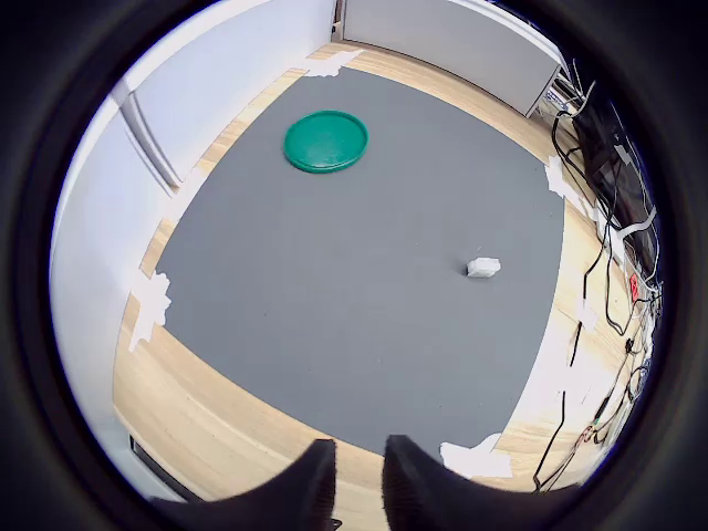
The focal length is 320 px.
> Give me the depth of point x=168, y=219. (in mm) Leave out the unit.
269
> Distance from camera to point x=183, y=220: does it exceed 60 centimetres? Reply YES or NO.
NO.
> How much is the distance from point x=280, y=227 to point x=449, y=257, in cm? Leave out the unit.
15.4
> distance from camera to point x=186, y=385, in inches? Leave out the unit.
9.1
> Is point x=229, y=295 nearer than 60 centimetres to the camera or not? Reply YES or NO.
YES.
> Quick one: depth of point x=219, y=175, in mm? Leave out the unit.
283
